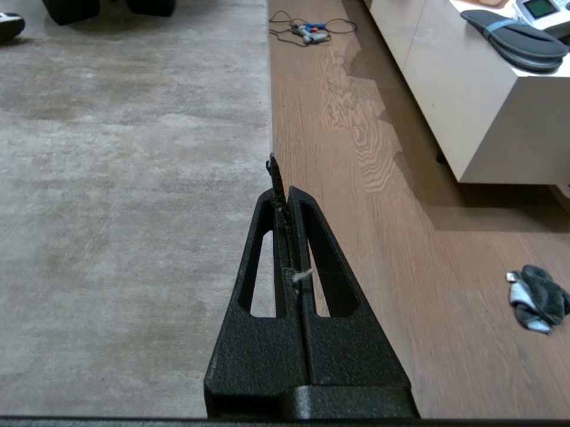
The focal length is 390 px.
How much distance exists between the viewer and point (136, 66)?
4.971 feet

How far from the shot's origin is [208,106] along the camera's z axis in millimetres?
1362

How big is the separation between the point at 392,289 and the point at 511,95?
487 millimetres

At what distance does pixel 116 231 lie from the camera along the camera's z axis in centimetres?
95.4

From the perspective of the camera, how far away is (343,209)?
3.546ft

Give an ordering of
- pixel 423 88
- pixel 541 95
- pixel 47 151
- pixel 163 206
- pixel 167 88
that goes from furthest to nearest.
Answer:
pixel 167 88 → pixel 423 88 → pixel 47 151 → pixel 163 206 → pixel 541 95

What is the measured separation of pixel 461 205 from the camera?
1132 mm

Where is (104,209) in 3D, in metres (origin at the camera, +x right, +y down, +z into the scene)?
(-0.488, -0.012, 0.998)

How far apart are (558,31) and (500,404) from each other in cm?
80.2

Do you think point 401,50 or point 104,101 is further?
point 401,50

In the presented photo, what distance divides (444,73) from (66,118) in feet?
3.920

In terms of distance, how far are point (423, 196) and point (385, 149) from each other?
22.3cm

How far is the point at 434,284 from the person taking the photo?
93.7 cm

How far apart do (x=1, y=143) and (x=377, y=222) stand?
117.3 cm

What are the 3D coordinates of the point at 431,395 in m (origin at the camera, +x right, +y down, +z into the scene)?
(0.284, 0.355, 0.762)

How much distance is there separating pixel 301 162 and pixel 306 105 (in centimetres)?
32.5

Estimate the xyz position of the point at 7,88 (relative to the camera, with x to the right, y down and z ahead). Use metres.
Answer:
(-1.035, -0.467, 1.343)

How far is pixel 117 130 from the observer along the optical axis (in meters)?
1.227

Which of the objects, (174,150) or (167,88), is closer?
(174,150)

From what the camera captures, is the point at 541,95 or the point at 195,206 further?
the point at 195,206

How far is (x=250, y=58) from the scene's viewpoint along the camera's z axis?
5.312 feet

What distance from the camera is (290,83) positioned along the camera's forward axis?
1520 millimetres

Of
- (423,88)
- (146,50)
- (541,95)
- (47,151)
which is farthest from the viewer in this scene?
(146,50)
